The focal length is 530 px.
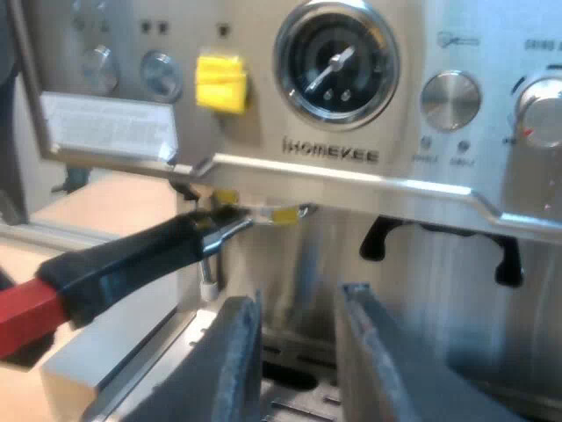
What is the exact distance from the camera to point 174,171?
0.24m

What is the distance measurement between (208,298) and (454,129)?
0.876 feet

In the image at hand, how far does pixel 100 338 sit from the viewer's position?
417 millimetres

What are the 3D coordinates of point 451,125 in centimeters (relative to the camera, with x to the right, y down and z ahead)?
(5.8, -3.4, 19.2)

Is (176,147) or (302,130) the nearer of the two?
(302,130)

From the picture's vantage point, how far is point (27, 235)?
2.092ft

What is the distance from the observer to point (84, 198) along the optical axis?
764mm

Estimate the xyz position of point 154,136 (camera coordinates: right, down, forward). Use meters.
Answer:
(-0.060, -0.037, 0.240)

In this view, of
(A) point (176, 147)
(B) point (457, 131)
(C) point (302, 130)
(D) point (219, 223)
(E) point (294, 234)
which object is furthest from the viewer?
(E) point (294, 234)

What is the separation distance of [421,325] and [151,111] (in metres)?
0.23

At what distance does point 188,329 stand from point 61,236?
28.5cm

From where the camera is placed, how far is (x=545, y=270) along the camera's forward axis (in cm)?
31.5

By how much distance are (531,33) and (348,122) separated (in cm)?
6.8

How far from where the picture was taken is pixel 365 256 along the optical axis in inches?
10.92

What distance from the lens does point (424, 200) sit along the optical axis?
209mm

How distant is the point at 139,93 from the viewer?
0.767 ft

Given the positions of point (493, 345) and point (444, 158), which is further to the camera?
point (493, 345)

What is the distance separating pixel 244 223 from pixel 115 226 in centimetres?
40.4

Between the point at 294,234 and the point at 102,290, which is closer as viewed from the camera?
the point at 102,290

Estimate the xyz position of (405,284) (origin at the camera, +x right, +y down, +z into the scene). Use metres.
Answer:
(0.078, 0.043, 0.358)

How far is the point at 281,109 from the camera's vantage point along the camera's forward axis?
0.702ft

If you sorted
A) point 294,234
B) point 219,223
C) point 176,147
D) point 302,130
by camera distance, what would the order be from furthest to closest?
point 294,234 > point 219,223 > point 176,147 > point 302,130

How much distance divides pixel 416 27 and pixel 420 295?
21.3cm
